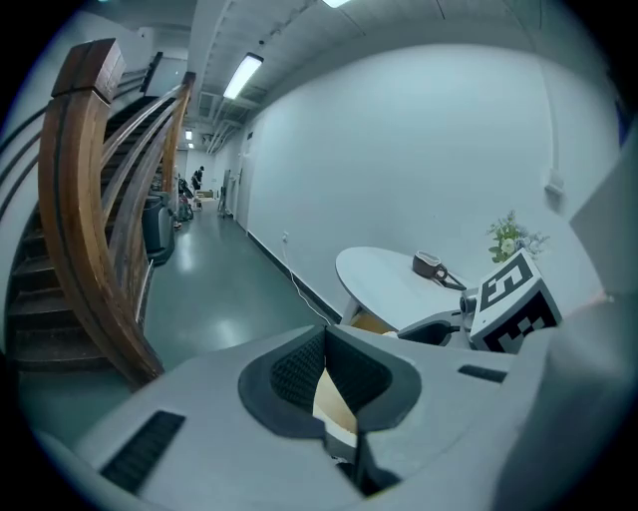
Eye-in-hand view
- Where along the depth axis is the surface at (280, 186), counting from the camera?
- 1.56 m
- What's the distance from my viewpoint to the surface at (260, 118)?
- 1.91 m
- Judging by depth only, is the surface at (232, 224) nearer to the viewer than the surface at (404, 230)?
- No
